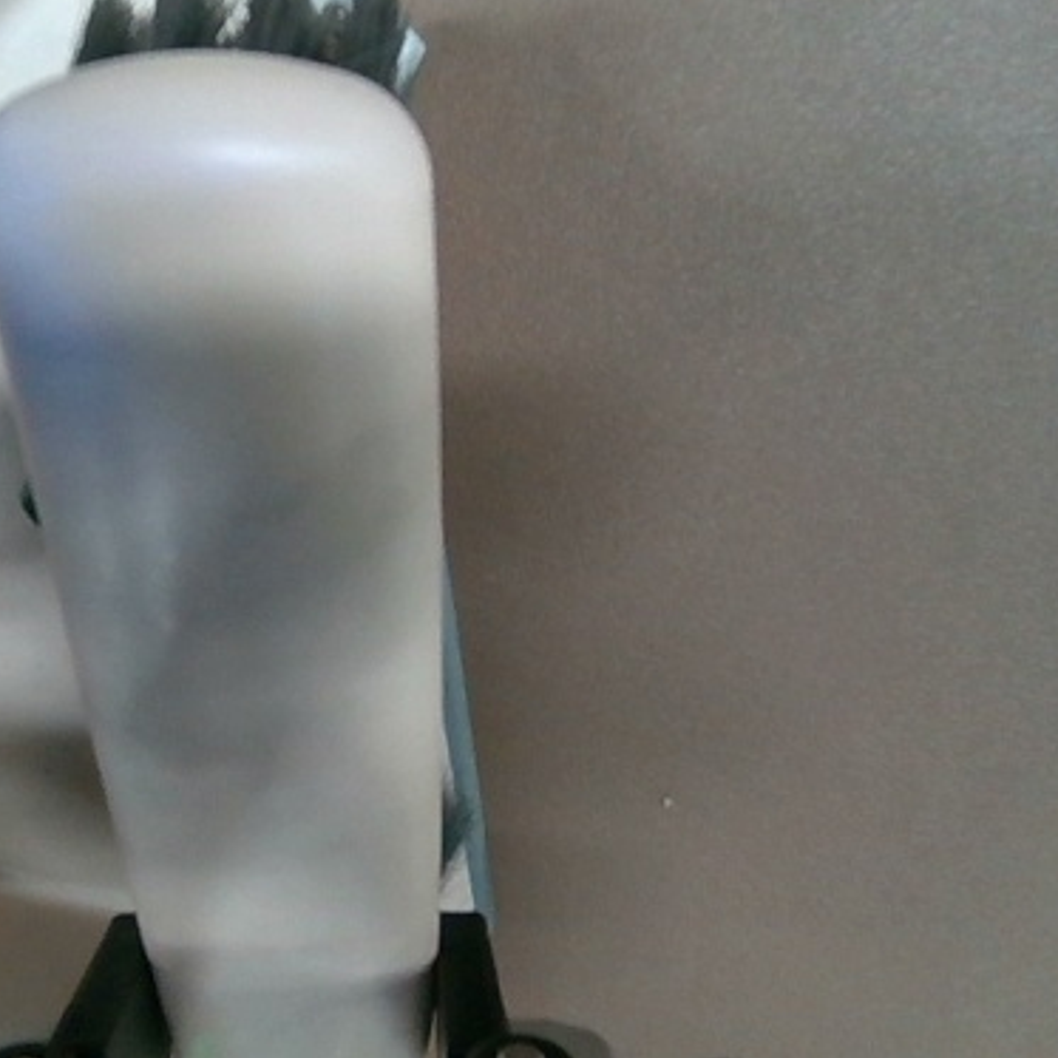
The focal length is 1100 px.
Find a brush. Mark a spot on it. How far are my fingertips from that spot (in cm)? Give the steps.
Where the fingertips would meet: at (298, 968), depth ≈ 16.4 cm
Brush: at (202, 211), depth ≈ 10.0 cm
Forward = object depth - fingertip depth = 10.0 - 16.4 = -6.4 cm
Right of the fingertips ≈ -0.4 cm
Down from the fingertips ≈ -9.2 cm
Distance = √(forward² + right² + down²) = √((-6.4)² + (-0.4)² + (-9.2)²) = 11.2 cm
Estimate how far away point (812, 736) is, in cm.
18.0
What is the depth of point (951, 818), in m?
0.18
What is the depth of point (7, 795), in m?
0.21
